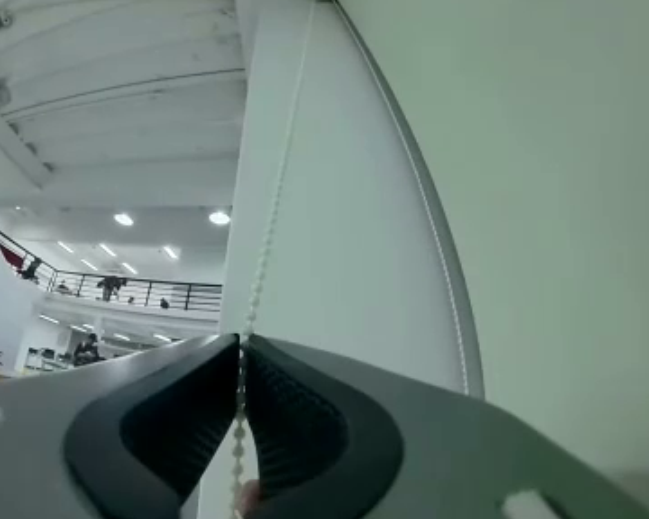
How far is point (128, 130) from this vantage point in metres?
1.196

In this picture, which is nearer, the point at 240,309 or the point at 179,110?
the point at 240,309

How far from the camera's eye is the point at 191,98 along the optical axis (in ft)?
3.627

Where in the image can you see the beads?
(265, 236)

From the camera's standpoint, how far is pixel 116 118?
3.608 ft

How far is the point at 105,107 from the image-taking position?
40.11 inches

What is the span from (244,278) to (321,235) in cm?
8.3

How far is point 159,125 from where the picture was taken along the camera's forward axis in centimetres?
121.5

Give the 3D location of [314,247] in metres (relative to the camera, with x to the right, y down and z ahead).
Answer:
(-0.009, -0.011, 0.254)

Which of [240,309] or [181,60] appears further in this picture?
[181,60]

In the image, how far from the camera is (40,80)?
73.1 centimetres

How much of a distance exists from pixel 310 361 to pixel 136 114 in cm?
165.3

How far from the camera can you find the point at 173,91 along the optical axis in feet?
3.428

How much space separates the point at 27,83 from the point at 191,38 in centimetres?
106.0

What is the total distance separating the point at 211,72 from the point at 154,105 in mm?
395

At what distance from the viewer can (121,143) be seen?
126.8 centimetres

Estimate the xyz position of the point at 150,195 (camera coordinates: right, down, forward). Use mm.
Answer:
(-1093, -387, 1456)

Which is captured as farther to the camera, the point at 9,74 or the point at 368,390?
the point at 9,74
